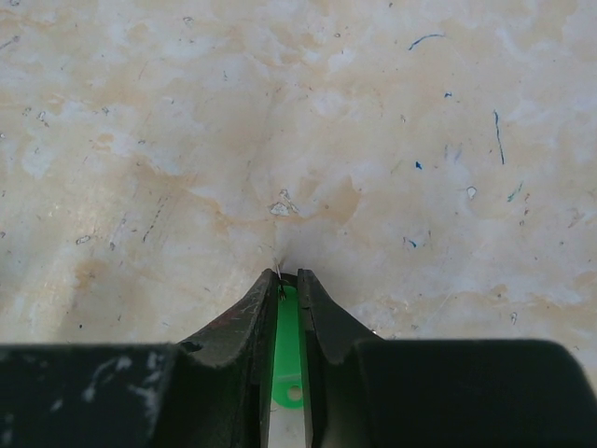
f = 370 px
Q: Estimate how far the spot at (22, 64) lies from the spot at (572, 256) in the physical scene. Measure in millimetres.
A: Roughly 258 mm
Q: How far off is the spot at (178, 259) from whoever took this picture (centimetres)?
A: Roughly 15.6 cm
